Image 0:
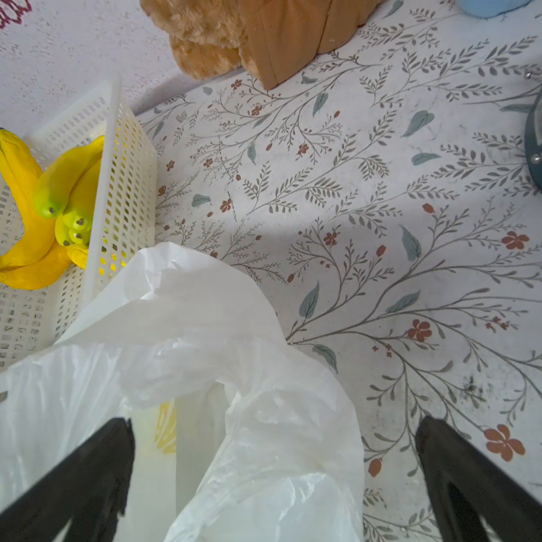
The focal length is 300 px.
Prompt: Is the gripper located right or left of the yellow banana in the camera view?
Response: Right.

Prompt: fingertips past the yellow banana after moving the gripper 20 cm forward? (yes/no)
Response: No.

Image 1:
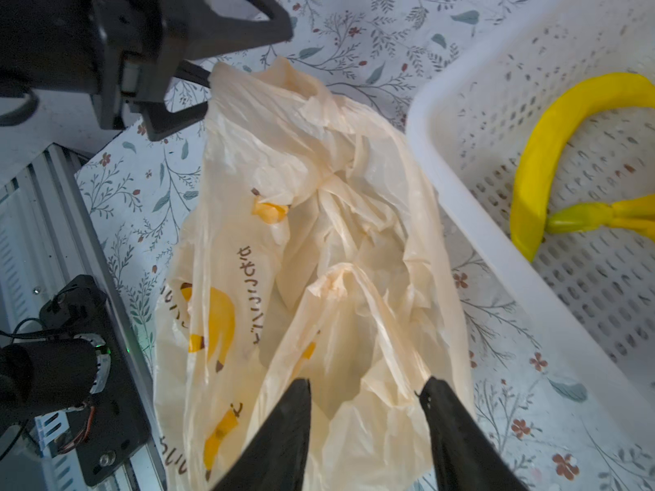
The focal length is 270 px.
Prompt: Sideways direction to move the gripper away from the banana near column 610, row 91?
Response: Left.

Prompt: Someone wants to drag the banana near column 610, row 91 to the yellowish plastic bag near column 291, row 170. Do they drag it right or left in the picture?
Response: Left.

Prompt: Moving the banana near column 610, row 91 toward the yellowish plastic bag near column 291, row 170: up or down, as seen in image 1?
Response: Down.

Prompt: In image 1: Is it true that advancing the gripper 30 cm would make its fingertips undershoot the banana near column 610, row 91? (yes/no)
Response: No.

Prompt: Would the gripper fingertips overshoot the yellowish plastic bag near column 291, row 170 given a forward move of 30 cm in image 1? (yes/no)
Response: Yes.

